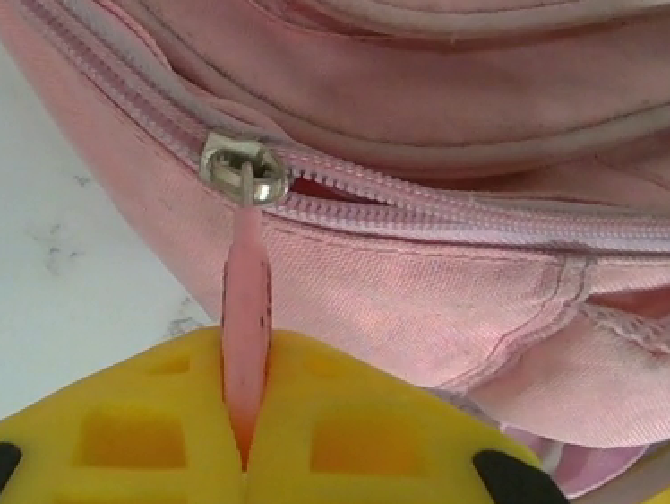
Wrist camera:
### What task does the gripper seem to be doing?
It seems to be pulling a zipper on a pink fabric item, to open or close it.

### Okay, and how long is the metal slider near 246,169? Tell me briefly.
Looks like 1.3 cm.

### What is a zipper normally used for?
Opening and closing fabric items

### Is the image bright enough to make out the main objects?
Yes, the lighting is bright enough to see the main objects clearly, though the image is a little soft.

